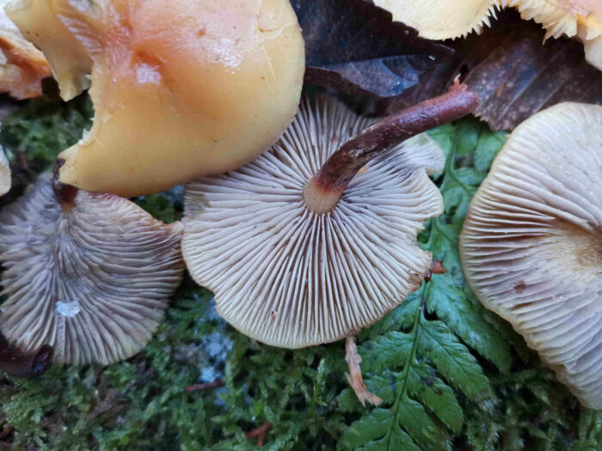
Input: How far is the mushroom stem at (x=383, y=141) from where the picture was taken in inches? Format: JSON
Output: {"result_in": 3.7}
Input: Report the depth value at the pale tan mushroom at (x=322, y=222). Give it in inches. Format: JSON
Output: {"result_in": 4.1}
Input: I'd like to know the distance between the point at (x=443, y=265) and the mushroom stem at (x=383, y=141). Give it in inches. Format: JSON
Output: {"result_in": 1.4}
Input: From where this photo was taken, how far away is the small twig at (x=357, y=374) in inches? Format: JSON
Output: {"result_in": 4.1}
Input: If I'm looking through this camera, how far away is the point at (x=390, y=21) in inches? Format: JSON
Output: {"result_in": 4.2}
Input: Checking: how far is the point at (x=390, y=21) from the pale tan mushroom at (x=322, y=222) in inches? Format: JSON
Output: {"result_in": 1.6}
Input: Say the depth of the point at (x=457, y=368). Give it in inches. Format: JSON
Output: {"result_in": 4.3}
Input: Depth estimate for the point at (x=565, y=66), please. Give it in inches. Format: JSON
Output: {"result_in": 4.6}
